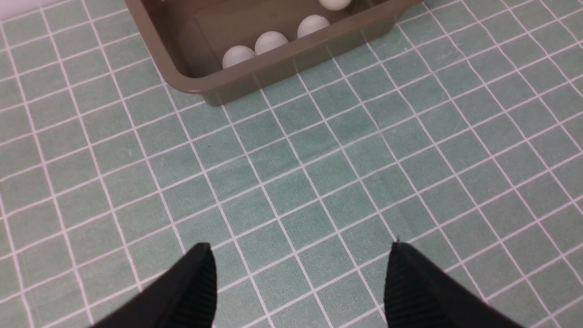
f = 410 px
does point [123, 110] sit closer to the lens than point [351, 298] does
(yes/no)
No.
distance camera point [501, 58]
I'd say 499 mm.
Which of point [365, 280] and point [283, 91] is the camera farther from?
It would be point [283, 91].
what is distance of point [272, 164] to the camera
Close to 433 mm.
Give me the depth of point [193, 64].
It's about 469 mm away.
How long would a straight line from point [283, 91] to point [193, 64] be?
Around 107 mm.
